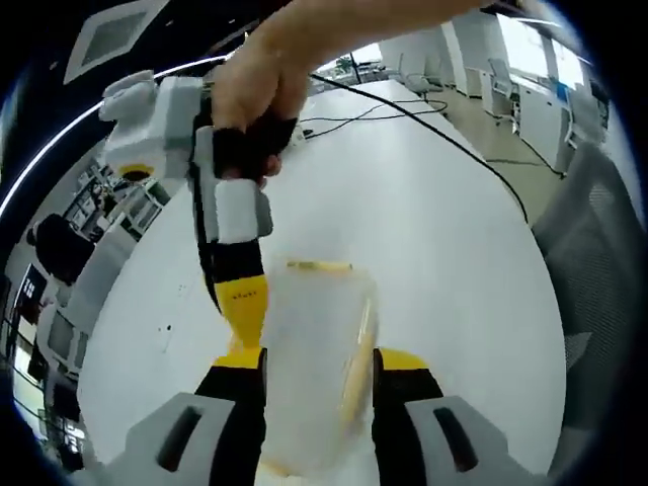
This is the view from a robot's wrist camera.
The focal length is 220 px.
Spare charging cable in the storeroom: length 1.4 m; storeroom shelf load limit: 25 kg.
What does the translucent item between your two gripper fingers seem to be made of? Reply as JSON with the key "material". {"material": "plastic"}
Need to know if the container at x=315, y=354 is further from the camera than the white table at x=447, y=234. (yes/no) no
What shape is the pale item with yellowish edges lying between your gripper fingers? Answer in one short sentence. It is roughly rectangular with rounded corners.
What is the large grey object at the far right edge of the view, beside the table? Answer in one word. Chair
Which of these two is further from the camera: pixel x=382, y=198, pixel x=357, y=429? Answer in a sentence. Comparing pixel x=382, y=198 with pixel x=357, y=429, the object at greater depth is pixel x=382, y=198.
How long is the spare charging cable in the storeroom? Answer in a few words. 1.4 m long
